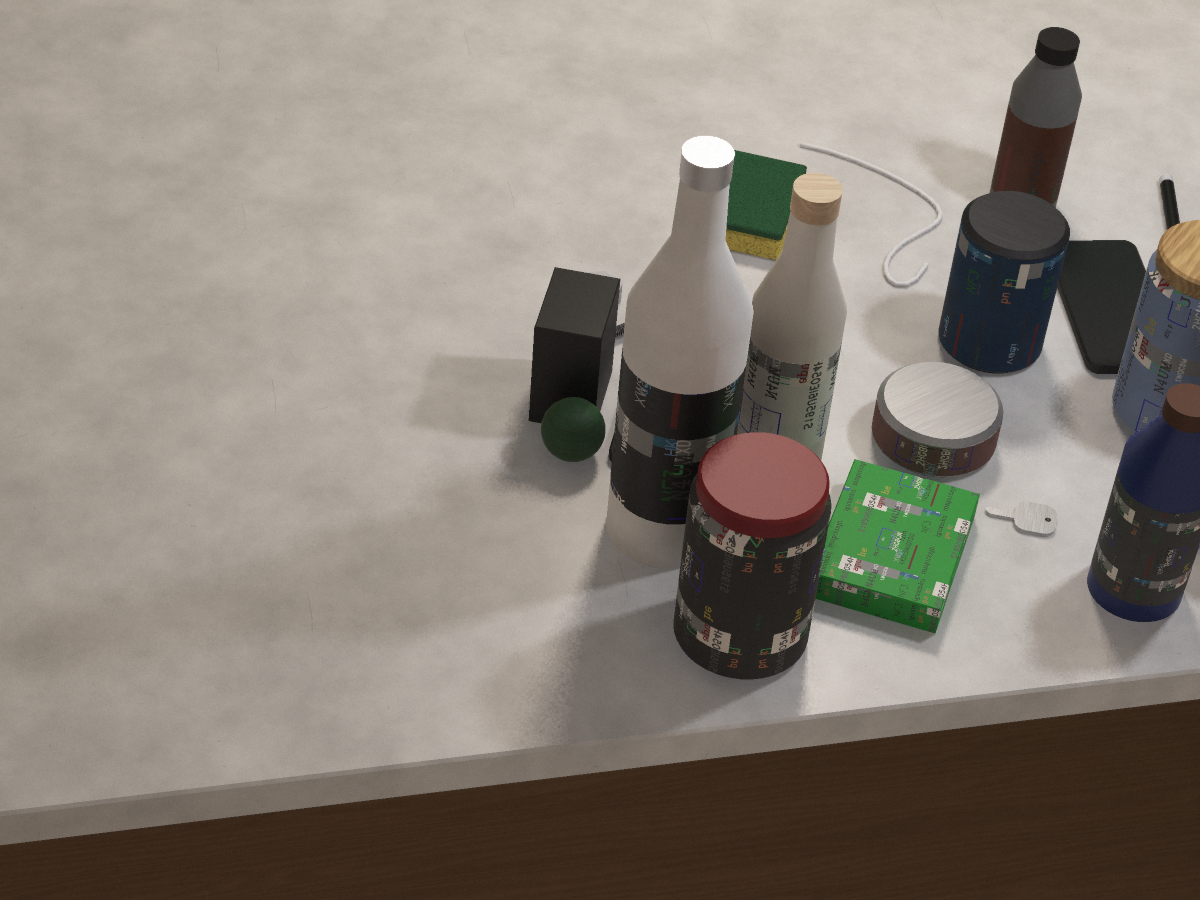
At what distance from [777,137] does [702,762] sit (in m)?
0.680

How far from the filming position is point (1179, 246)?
1.642 m

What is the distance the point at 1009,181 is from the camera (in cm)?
186.3

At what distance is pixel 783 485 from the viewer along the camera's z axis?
1460 mm

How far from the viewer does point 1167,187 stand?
75.22 inches

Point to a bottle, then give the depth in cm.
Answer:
(1152, 515), 152.9 cm

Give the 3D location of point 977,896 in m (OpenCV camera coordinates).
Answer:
(0.341, 0.403, 2.266)

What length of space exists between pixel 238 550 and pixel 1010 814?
1007mm

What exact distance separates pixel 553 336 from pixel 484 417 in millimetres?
90

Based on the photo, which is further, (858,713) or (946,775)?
(946,775)

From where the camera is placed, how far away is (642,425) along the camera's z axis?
4.998 ft

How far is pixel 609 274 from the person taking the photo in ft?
5.844

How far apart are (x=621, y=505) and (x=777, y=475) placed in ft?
0.485

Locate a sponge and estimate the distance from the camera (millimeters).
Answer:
[760,204], 1839 millimeters

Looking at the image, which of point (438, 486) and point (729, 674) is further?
point (438, 486)

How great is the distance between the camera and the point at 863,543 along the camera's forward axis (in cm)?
159.4

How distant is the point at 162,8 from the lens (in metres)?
2.016

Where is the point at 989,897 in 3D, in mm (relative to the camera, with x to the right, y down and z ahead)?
(352, 404, 2266)
